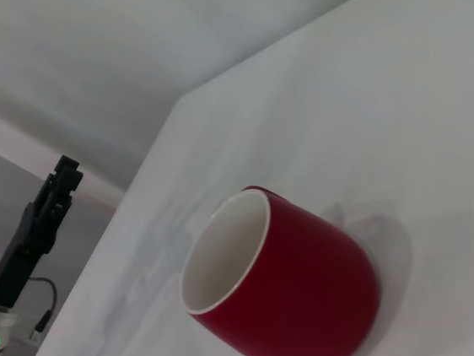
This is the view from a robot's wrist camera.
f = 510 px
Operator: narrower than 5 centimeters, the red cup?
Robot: no
